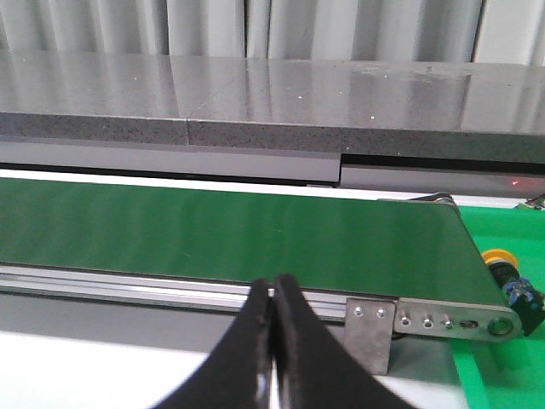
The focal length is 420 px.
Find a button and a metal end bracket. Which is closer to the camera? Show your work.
Button: at (508, 274), depth ≈ 37.1 cm
Metal end bracket: at (443, 319), depth ≈ 28.7 cm
Depths: 28.7 < 37.1
Closer to the camera: metal end bracket
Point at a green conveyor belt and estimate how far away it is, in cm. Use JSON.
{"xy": [231, 234], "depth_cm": 36.8}
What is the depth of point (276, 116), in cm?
61.7
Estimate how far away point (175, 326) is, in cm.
36.7
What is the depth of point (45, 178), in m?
0.638
